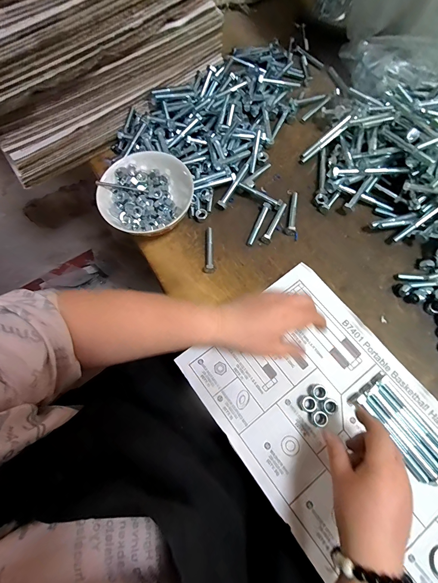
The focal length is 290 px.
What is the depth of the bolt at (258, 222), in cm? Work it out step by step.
Edges: (268, 203), (249, 246)
Physical span ~ 7.0 cm
Span in pixels = sqrt((268 - 249)**2 + (246 - 203)**2) = 47 px
Distance from the camera = focal length * physical span / span in pixels = 290 * 7.0 / 47 = 43.2 cm
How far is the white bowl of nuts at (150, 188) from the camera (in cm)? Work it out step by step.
Edges: (95, 193), (193, 193)
Physical span ~ 14.4 cm
Span in pixels = 193 - 95 = 98 px
Distance from the camera = focal length * physical span / span in pixels = 290 * 14.4 / 98 = 42.6 cm
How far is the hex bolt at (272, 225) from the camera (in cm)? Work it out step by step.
Edges: (286, 203), (263, 243)
Physical span ~ 6.8 cm
Span in pixels = sqrt((286 - 263)**2 + (243 - 203)**2) = 46 px
Distance from the camera = focal length * physical span / span in pixels = 290 * 6.8 / 46 = 42.9 cm
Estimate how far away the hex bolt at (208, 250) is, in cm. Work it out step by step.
Edges: (209, 226), (209, 273)
Physical span ~ 6.8 cm
Span in pixels = 273 - 226 = 47 px
Distance from the camera = focal length * physical span / span in pixels = 290 * 6.8 / 47 = 42.0 cm
